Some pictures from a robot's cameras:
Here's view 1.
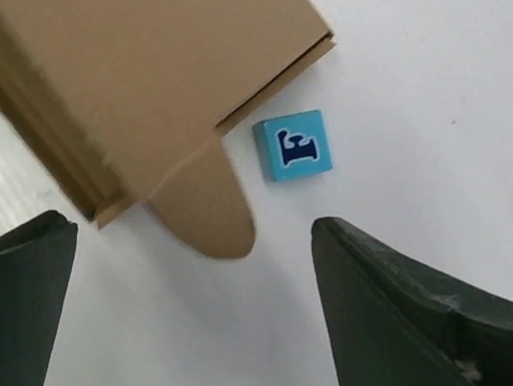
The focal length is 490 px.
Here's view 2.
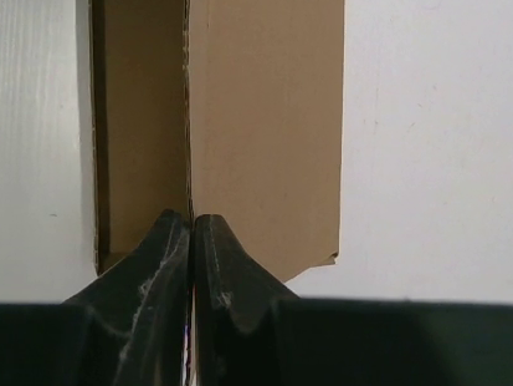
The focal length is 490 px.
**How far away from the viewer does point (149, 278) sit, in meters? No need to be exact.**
0.09 metres or so.

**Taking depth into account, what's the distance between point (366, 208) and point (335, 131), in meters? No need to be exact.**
roughly 0.07 metres

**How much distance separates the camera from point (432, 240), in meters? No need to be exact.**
Estimated at 0.34 metres.

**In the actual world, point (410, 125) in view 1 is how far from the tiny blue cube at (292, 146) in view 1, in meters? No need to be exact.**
Best guess: 0.07 metres.

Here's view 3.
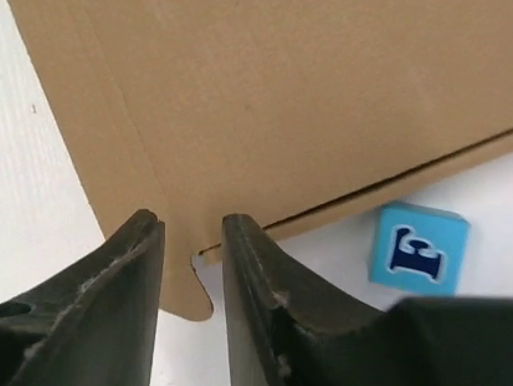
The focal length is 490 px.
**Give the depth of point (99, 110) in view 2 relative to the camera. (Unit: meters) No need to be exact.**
0.24 metres from the camera.

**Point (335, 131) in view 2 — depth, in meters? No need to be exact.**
About 0.28 metres.

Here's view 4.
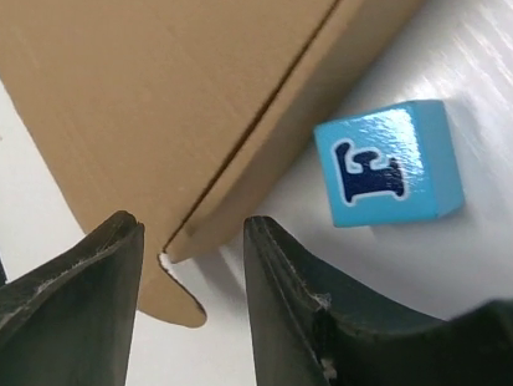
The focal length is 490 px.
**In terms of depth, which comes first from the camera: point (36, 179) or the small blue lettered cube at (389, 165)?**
The small blue lettered cube at (389, 165) is in front.

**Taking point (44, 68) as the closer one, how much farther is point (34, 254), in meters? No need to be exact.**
It's 0.11 metres farther away.

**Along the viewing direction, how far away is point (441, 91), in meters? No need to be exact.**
The camera is 0.13 metres from point (441, 91).

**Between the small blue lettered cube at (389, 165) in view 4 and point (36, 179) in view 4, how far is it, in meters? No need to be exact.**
Looks like 0.23 metres.

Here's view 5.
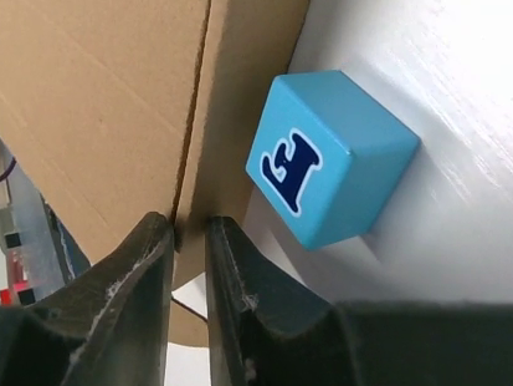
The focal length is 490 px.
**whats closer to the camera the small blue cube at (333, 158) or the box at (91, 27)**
The small blue cube.

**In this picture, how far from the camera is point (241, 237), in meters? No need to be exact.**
0.12 metres or so.

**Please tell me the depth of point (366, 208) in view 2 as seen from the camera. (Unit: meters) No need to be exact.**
Its depth is about 0.32 metres.

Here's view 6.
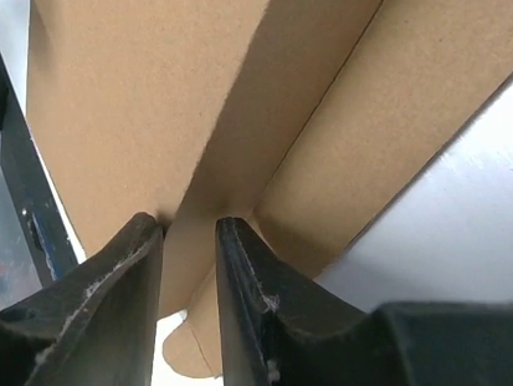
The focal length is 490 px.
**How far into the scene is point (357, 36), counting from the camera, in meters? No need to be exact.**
Approximately 0.11 metres.

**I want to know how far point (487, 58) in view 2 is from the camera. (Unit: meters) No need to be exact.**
0.34 metres or so.

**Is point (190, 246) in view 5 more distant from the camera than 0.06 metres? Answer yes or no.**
Yes.

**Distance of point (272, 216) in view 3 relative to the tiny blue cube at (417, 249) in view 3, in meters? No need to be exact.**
0.05 metres

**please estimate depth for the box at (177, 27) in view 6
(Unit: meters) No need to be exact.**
The camera is 0.11 metres from the box at (177, 27) in view 6.

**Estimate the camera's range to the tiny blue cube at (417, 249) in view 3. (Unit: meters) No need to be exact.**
Approximately 0.18 metres.

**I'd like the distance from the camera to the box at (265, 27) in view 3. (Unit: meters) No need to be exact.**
About 0.16 metres from the camera.

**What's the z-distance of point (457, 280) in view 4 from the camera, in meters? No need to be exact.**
Maybe 0.14 metres.

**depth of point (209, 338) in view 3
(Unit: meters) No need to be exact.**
Maybe 0.22 metres.

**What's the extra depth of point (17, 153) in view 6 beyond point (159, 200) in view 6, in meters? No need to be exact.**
Close to 0.27 metres.

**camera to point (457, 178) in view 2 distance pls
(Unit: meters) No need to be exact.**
Around 0.34 metres.

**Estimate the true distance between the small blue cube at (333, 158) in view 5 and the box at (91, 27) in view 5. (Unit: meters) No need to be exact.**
About 0.09 metres apart.

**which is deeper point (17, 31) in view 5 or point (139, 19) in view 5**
I think point (17, 31) in view 5.

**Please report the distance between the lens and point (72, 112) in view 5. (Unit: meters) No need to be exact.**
Approximately 0.18 metres.

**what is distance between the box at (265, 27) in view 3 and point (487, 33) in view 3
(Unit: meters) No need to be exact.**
The distance is about 0.07 metres.

